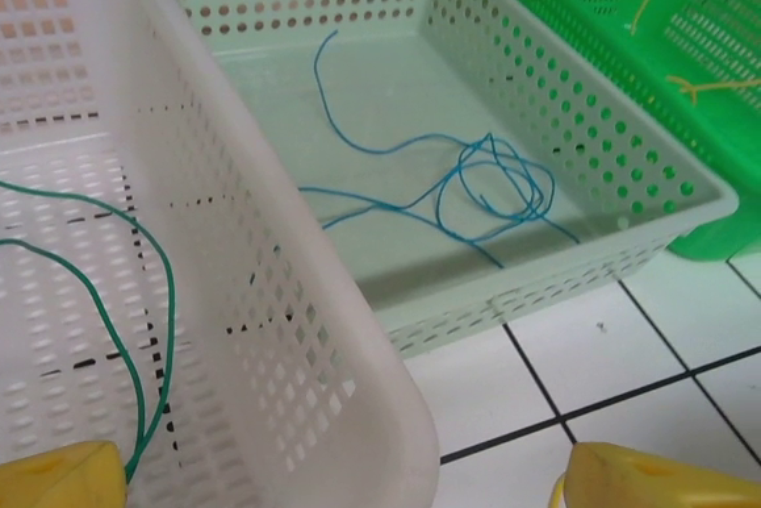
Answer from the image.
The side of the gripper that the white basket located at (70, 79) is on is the left.
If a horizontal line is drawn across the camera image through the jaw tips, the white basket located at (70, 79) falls above it.
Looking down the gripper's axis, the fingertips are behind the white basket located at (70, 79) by 11.2 in.
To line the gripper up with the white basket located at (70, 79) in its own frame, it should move 6.9 in to the left and 1.5 in up.
